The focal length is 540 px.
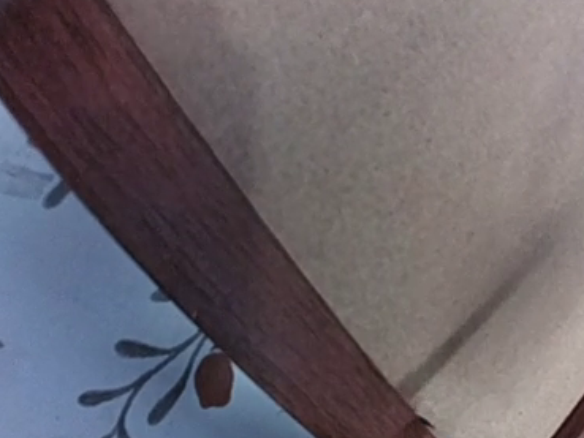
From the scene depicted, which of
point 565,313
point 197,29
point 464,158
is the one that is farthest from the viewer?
point 565,313

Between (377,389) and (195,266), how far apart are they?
40mm

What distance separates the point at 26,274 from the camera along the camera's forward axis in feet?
0.227

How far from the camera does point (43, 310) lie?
71 mm

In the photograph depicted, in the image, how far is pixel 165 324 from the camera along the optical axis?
8.1 centimetres

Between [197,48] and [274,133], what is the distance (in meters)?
0.016

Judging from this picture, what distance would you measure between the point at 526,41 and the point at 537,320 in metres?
0.062

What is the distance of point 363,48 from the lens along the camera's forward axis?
3.04 inches

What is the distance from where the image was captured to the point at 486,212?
9.6 centimetres

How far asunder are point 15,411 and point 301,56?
68mm

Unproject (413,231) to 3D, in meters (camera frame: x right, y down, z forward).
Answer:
(0.020, 0.002, 0.089)

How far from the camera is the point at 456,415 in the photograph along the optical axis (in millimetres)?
106

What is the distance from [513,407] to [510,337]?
22 mm

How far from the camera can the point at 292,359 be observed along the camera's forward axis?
8.1 centimetres

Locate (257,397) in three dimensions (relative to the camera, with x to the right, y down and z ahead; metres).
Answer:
(-0.007, 0.031, 0.091)

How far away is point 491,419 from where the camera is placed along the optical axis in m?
0.114

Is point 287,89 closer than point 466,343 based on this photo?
Yes

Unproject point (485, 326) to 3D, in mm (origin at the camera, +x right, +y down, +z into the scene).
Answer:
(39, 22, 104)

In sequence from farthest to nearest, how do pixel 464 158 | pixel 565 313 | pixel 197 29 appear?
pixel 565 313 → pixel 464 158 → pixel 197 29

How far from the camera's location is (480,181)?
0.307ft

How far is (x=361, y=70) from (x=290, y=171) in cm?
1.9

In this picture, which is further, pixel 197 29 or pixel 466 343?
pixel 466 343

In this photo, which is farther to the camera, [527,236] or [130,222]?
[527,236]
